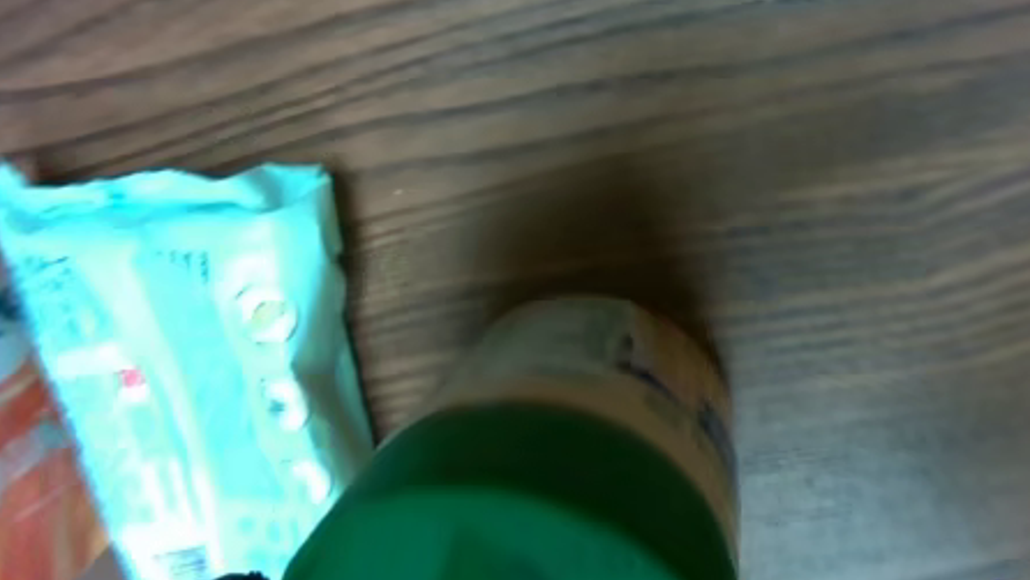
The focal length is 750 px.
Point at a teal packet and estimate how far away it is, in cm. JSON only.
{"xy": [176, 273], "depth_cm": 15.0}
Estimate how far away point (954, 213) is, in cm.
15.2
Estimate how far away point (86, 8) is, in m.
0.159
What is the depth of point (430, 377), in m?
0.180
